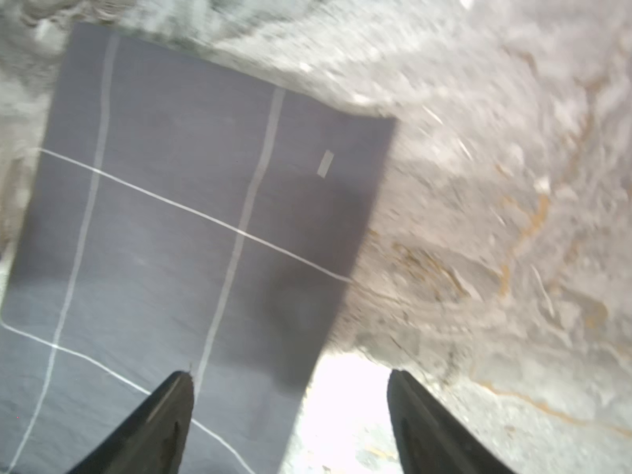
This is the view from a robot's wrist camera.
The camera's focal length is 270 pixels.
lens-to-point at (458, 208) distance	13.0 centimeters.
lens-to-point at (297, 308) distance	14.1 centimeters.
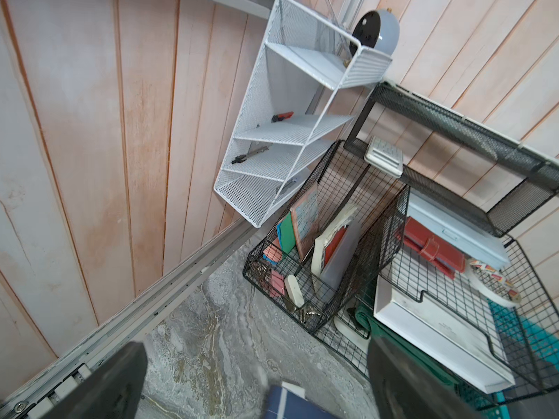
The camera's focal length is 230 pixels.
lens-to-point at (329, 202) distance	72.1 centimeters.
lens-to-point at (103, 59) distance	20.0 centimeters.
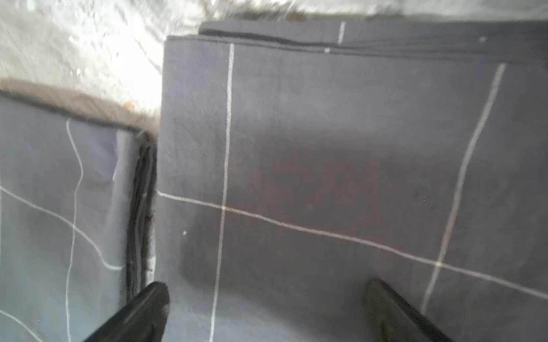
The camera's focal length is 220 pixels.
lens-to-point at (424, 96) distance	8.0 centimeters.
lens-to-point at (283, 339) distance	10.7 centimeters.
